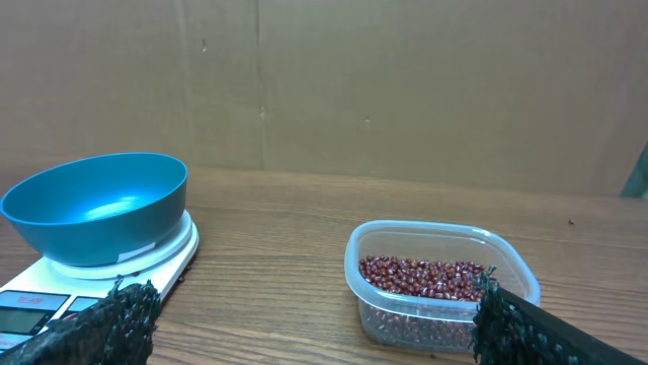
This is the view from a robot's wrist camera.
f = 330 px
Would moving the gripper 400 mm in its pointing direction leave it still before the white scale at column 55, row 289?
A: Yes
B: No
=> B
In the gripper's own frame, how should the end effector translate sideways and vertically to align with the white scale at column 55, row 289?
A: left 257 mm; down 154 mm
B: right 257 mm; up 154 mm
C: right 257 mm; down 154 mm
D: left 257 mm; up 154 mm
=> A
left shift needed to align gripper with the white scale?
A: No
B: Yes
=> B
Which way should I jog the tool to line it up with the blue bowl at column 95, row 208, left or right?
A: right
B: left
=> B
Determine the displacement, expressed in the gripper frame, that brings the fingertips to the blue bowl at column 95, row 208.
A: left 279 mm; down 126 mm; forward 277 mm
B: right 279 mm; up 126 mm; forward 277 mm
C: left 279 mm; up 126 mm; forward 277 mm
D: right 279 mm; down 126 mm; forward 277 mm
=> A
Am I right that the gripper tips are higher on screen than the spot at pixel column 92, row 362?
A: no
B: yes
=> B
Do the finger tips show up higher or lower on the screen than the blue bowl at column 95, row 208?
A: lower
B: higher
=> A
